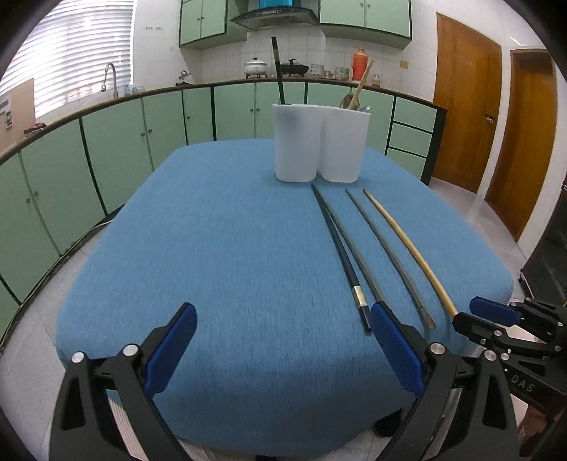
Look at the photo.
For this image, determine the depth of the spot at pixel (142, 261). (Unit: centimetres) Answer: Depth: 19.0 centimetres.
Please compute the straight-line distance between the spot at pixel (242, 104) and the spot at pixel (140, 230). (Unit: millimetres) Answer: roughly 1946 millimetres
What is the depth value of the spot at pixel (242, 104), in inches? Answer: Looks like 66.9 inches.
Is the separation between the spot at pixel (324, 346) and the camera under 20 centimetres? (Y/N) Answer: Y.
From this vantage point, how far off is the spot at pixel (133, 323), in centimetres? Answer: 13.6 centimetres, roughly.
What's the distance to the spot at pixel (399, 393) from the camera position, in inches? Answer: Looks like 4.1 inches.
